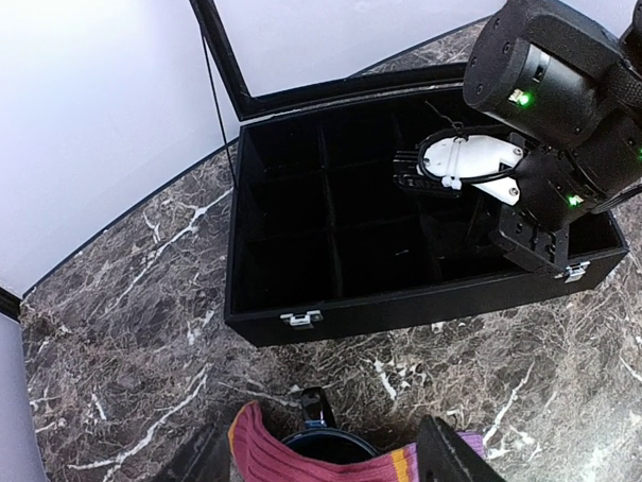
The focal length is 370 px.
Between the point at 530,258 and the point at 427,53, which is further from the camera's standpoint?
the point at 427,53

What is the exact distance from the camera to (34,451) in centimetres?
31.2

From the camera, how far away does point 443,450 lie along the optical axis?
0.069 metres

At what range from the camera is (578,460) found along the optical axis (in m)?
0.220

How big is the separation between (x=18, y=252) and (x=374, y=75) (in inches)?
21.85

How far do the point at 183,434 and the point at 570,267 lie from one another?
37.8 cm

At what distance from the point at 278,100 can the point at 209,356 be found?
0.291 m

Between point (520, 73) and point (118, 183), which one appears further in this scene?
point (118, 183)

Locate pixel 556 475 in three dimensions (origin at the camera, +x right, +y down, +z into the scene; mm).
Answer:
(201, 197, 219)

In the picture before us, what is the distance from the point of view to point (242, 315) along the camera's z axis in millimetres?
279

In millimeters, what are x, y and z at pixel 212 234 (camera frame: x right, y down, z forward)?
(-132, -9, 431)

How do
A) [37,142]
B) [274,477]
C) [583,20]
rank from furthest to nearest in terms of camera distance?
[37,142] → [274,477] → [583,20]

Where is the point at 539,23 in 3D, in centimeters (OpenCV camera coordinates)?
(9.1, -9.0, 11.4)

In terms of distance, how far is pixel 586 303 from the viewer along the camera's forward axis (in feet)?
0.953

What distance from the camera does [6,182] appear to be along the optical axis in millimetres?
347

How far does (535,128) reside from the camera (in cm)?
15.1

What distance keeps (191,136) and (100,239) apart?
0.206 meters

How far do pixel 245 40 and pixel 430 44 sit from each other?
34.3cm

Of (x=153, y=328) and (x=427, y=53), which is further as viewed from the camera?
(x=427, y=53)

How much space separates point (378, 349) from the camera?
31.8 cm

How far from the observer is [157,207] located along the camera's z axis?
47.9 cm

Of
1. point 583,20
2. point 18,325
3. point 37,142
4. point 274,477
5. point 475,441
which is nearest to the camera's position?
point 583,20

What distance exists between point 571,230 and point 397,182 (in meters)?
0.201
